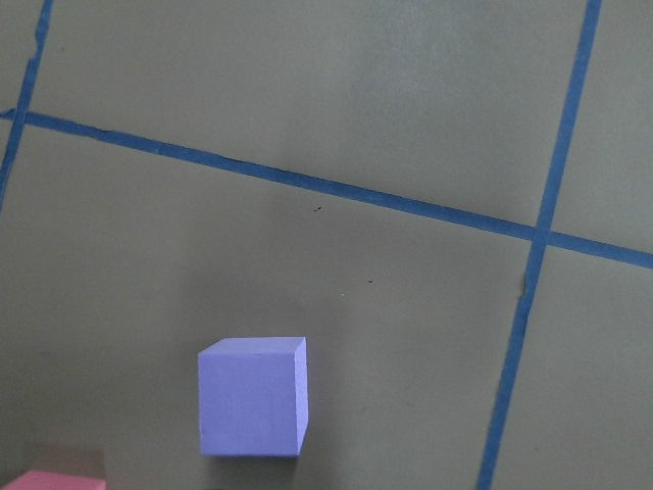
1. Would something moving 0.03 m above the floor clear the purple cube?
No.
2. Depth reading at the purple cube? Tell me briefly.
From the viewpoint of this photo, the purple cube is 0.282 m away.
